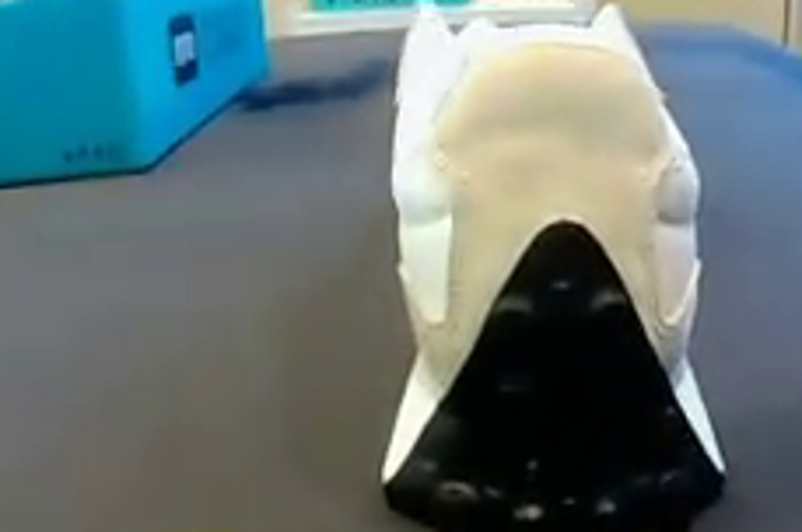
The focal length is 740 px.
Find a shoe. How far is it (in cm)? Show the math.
Pixel: (555, 428)
Opposite edges: (404, 284), (698, 279)
Span in pixels = √((698 - 404)² + (284 - 279)²) = 294 px
Real span ≈ 6.9 cm
Distance = focal length · real span / span in pixels = 740 · 6.9 / 294 = 17.4 cm
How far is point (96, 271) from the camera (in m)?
0.335
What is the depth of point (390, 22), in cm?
179.2
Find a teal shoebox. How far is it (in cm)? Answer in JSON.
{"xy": [64, 82], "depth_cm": 43.9}
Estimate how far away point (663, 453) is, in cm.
17.7
